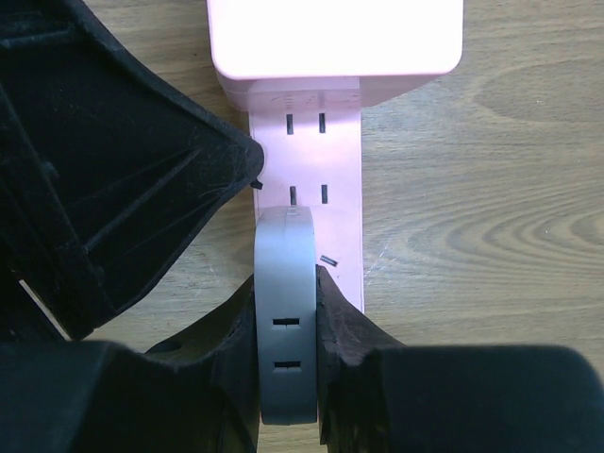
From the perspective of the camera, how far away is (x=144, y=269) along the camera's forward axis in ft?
0.30

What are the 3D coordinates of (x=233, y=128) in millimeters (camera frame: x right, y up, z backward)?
(-20, 29, -108)

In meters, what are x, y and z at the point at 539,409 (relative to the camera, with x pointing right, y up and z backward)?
(0.019, -0.015, -0.030)

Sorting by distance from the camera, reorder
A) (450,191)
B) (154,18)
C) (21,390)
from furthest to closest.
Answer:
(450,191) → (154,18) → (21,390)

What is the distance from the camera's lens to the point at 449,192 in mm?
170

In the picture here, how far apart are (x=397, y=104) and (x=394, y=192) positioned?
3.8 cm

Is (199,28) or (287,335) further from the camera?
(199,28)

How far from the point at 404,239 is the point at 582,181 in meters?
0.09

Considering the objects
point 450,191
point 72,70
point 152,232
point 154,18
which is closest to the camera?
point 72,70

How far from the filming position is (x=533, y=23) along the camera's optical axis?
0.512 feet

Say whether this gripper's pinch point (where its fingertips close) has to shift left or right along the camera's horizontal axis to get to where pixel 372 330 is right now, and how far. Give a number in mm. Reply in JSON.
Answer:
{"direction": "right", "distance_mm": 21}

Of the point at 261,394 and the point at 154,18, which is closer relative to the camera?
the point at 261,394

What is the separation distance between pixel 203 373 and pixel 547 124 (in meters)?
0.18

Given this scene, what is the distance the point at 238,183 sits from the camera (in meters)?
0.12

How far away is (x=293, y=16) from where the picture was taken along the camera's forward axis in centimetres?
7.1

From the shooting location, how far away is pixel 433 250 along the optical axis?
175 mm

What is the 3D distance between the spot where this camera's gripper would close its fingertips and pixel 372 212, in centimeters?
4.9

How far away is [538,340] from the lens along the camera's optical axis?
19.0cm

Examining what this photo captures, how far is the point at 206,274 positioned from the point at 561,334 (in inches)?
7.15

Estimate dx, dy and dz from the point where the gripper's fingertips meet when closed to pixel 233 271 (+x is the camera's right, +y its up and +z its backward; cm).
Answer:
(-2.7, 0.0, -2.2)

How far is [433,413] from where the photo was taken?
30 mm

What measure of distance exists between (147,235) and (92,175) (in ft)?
0.07

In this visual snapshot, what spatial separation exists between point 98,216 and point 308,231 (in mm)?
53

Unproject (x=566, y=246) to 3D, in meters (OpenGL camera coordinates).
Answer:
(0.128, -0.009, -0.180)

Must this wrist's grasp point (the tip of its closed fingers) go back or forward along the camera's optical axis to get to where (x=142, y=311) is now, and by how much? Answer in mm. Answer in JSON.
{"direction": "forward", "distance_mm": 24}

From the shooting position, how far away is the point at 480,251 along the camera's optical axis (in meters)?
0.18

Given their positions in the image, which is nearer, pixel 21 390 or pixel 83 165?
pixel 21 390
